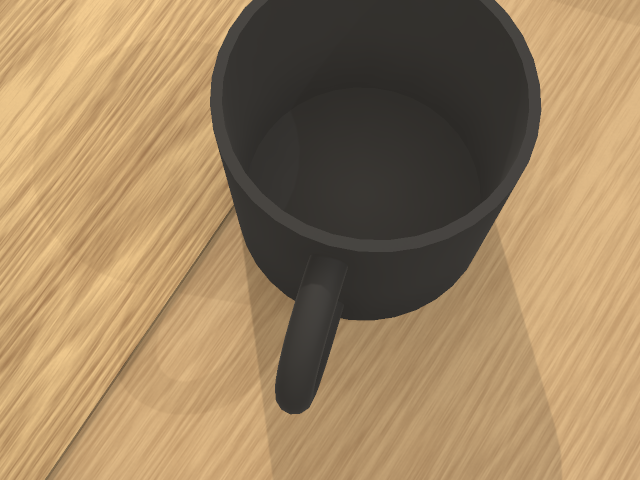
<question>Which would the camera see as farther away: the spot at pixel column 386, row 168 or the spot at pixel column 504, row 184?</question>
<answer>The spot at pixel column 386, row 168.</answer>
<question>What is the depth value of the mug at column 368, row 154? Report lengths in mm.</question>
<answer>296 mm.</answer>
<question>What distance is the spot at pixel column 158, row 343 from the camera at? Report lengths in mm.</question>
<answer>283 mm.</answer>
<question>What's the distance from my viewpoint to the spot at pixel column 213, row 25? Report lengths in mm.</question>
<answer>315 mm.</answer>
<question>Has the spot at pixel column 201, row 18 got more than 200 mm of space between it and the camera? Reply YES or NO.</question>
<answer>YES.</answer>
